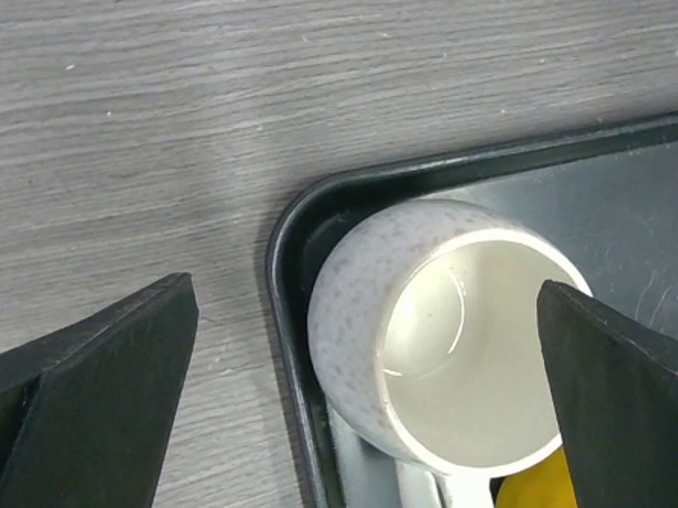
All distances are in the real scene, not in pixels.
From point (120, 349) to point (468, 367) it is 17.8 centimetres.
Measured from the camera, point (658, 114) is 26.3 centimetres away.
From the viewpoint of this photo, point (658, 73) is 28.8 centimetres away.
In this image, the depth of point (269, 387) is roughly 25.6 centimetres.
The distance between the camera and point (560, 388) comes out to 13.1 centimetres.
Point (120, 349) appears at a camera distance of 10.8 centimetres.
